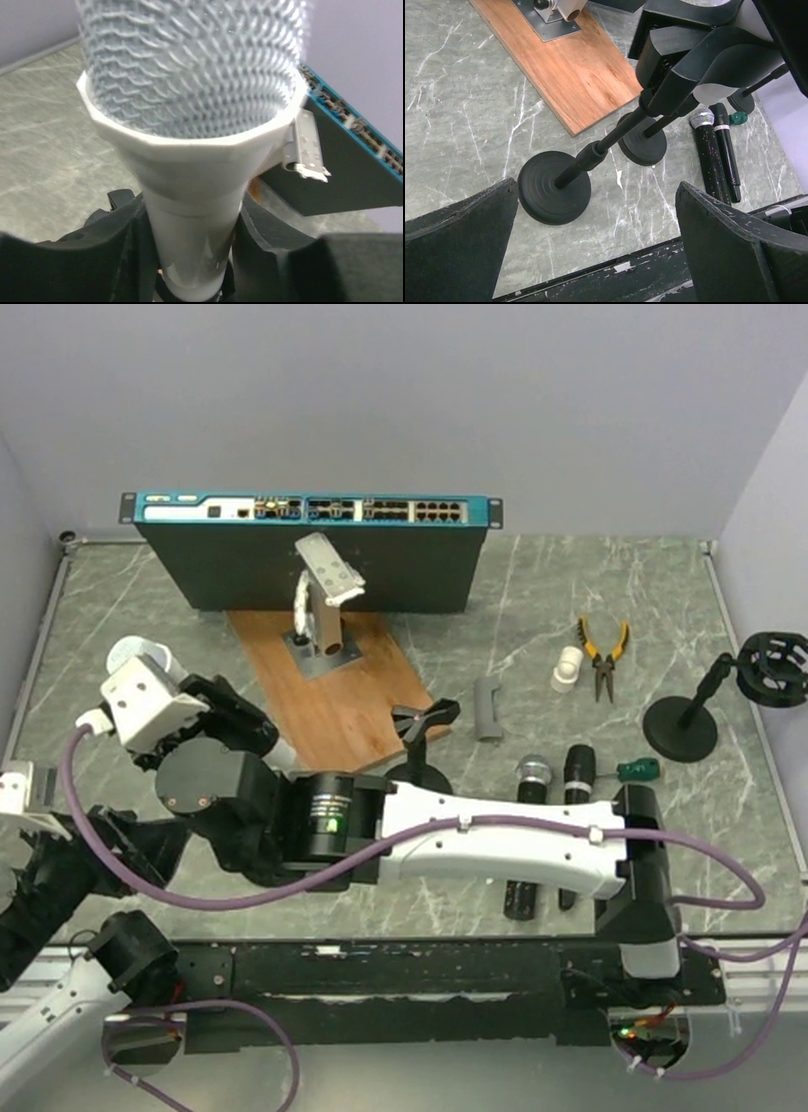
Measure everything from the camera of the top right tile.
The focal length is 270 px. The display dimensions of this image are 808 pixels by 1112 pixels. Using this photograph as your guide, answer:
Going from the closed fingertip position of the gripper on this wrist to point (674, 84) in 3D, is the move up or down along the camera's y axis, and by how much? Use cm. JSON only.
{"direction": "up", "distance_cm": 5.7}

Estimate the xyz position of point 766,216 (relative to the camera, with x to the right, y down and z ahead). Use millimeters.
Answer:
(366, 151, 615)

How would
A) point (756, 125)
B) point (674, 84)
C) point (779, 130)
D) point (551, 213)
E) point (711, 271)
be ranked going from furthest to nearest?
point (779, 130)
point (756, 125)
point (551, 213)
point (674, 84)
point (711, 271)

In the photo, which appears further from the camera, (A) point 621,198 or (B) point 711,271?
(A) point 621,198

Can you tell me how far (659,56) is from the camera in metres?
0.16

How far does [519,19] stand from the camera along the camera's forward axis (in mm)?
480

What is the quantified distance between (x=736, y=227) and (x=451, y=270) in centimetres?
9.1

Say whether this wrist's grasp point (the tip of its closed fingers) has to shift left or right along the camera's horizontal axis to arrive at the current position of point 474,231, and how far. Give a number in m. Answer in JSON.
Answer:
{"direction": "left", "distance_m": 0.043}

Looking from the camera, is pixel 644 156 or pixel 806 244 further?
pixel 644 156

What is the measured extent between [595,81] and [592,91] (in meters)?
0.03

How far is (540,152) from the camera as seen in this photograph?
15.84 inches

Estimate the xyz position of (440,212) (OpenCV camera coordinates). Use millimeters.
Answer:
(-58, 22, 95)

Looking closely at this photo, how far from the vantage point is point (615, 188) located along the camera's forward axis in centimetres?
45.7

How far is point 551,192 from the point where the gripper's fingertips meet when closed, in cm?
25.0

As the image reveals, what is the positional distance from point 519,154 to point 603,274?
21.2cm

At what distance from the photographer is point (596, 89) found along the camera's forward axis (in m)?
0.50

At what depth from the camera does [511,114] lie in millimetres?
417

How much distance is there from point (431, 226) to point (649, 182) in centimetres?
43.8

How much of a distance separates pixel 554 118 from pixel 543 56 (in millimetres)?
116

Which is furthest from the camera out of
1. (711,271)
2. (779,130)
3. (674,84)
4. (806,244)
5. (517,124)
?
(779,130)

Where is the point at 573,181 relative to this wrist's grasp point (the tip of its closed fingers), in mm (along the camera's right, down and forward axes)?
(-44, 26, 258)

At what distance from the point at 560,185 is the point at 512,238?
95 millimetres

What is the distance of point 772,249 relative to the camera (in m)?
0.06

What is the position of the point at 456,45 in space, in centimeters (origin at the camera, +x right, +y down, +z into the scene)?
(-23.1, -16.2, 41.6)

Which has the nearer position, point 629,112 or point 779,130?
point 629,112

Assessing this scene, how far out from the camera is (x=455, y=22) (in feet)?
1.41

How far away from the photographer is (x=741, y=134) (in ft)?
2.32
